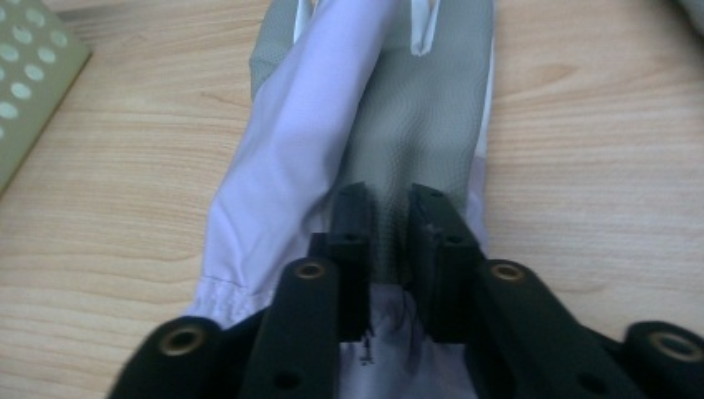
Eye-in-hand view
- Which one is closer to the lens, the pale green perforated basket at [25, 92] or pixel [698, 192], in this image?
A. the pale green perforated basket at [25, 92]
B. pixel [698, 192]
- B. pixel [698, 192]
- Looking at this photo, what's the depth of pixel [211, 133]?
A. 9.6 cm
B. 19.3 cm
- B. 19.3 cm
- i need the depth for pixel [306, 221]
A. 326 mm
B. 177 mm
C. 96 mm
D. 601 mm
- C. 96 mm
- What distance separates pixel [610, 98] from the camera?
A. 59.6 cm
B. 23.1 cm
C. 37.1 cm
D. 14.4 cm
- D. 14.4 cm
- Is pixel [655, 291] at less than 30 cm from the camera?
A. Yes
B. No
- A. Yes
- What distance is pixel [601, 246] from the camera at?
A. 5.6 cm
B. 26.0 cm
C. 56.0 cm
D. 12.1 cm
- D. 12.1 cm
